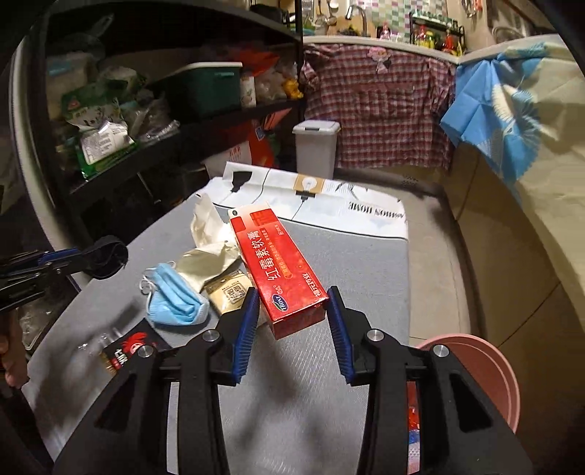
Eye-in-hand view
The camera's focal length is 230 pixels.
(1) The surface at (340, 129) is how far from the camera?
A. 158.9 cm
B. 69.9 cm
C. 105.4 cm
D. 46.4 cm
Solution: C
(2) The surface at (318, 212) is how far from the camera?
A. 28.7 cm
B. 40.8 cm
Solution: B
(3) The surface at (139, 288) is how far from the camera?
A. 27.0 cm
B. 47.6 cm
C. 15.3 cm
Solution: A
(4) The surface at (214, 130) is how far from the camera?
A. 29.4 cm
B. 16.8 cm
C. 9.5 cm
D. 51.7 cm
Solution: D
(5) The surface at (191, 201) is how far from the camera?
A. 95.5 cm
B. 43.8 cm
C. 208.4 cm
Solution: B
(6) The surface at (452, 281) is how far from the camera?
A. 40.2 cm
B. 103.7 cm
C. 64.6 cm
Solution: C
